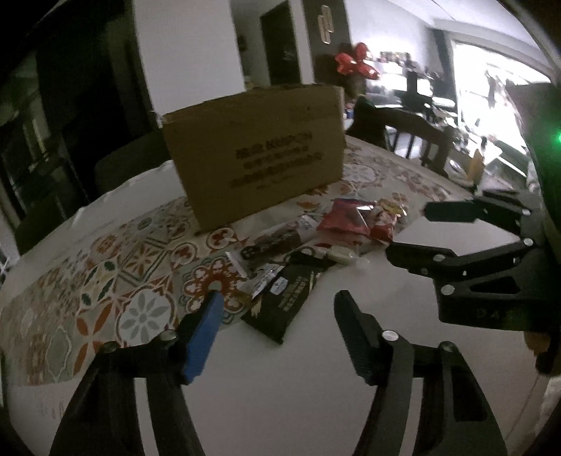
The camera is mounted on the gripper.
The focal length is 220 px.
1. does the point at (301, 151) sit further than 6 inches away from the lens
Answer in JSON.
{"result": true}
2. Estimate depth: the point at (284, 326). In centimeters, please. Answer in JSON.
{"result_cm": 16.0}
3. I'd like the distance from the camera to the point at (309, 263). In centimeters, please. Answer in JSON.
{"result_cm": 20.5}
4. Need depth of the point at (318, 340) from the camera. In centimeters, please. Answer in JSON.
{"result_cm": 15.4}
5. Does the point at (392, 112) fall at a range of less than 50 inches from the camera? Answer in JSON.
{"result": true}
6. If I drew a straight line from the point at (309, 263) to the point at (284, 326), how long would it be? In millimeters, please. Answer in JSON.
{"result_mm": 68}
